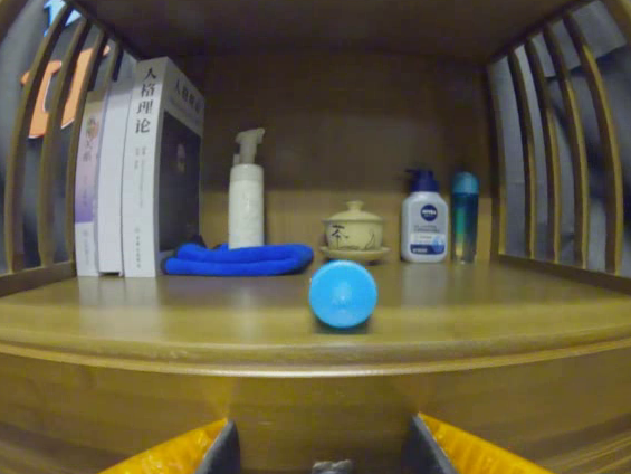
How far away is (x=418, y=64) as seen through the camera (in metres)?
0.480

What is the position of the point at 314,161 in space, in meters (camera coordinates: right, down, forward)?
(-0.002, -0.117, 0.477)

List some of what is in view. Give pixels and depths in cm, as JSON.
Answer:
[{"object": "folded blue cloth", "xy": [240, 259], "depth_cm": 33.8}, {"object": "blue ball", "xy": [344, 294], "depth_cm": 15.8}, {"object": "small lidded pot", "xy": [353, 230], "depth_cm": 40.6}, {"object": "white pump bottle", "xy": [245, 192], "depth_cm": 42.8}]

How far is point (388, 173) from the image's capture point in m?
0.480

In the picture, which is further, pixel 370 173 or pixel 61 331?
pixel 370 173

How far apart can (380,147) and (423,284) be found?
0.272 m

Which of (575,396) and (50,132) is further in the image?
(50,132)

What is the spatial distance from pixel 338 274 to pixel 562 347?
0.117 metres

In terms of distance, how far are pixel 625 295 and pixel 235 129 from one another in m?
0.502

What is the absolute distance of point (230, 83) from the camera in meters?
0.470

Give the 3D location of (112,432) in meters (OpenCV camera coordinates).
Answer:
(-0.096, 0.098, 0.121)

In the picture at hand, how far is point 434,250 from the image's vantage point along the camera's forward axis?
0.449 metres

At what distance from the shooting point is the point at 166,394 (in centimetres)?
12.3

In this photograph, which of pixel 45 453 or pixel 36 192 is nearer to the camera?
pixel 45 453

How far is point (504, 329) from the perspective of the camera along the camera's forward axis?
147 millimetres

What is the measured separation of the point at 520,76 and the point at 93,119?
51.4 centimetres

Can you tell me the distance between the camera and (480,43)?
1.311 feet

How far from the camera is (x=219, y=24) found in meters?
0.379
